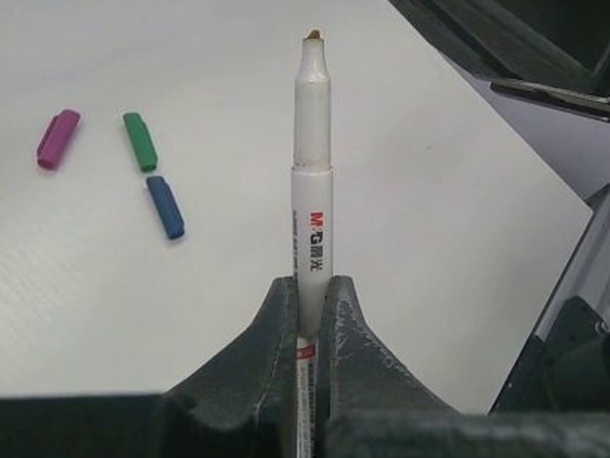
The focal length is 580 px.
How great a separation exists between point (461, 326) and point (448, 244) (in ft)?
0.24

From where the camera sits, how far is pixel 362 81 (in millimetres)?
531

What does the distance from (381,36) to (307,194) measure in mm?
500

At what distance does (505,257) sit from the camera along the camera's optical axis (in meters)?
0.50

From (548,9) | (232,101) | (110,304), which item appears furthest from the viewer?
(232,101)

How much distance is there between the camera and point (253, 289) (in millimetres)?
372

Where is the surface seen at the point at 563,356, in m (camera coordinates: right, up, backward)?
(0.197, -0.097, -0.433)

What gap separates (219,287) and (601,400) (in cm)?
26.1

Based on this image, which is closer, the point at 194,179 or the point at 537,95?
the point at 537,95

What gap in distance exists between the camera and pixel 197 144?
41.0cm

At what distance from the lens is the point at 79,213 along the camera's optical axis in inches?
13.65

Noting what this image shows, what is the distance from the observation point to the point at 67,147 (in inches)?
14.36

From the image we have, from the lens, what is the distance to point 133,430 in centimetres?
3.5

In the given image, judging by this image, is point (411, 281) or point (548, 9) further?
point (411, 281)

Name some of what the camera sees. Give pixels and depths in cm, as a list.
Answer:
- pale pen (311, 174): 12.9 cm

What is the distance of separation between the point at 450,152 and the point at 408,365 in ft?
0.75

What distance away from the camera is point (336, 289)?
135mm

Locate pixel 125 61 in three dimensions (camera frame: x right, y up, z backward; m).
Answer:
(-0.128, 0.121, -0.419)
